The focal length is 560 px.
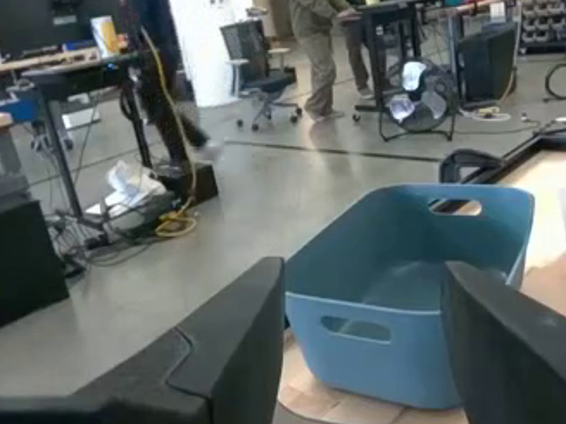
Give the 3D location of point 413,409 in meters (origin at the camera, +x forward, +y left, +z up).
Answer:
(0.346, -0.081, -0.122)

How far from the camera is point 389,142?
13.924ft

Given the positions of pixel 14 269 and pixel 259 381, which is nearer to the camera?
pixel 259 381

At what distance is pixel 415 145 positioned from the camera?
13.140 feet

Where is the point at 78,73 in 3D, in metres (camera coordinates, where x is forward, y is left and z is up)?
(3.144, 1.142, 0.780)

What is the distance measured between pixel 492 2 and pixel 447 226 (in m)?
4.923

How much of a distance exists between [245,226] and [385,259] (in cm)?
288.0

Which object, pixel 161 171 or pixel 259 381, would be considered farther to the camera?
pixel 161 171

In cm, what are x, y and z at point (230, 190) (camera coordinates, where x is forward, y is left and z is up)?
(404.8, 37.4, 16.0)

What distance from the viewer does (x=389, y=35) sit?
4559mm

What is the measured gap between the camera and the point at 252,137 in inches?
204.52

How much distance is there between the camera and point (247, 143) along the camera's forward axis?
508.3 centimetres

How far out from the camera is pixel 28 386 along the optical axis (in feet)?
7.397

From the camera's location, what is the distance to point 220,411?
0.064 meters

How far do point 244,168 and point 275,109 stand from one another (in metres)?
1.561

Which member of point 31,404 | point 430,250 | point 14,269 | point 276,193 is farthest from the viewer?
point 276,193

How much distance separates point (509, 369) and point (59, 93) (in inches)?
133.34

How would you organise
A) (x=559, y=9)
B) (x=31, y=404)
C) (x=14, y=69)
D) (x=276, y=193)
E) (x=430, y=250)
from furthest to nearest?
(x=559, y=9) > (x=276, y=193) > (x=14, y=69) > (x=430, y=250) > (x=31, y=404)

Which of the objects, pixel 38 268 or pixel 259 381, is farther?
pixel 38 268

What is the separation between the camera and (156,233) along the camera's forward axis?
3565 mm

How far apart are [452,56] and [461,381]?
4.780m

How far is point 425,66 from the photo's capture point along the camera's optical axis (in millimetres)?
4307

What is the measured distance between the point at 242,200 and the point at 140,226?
68.0 cm
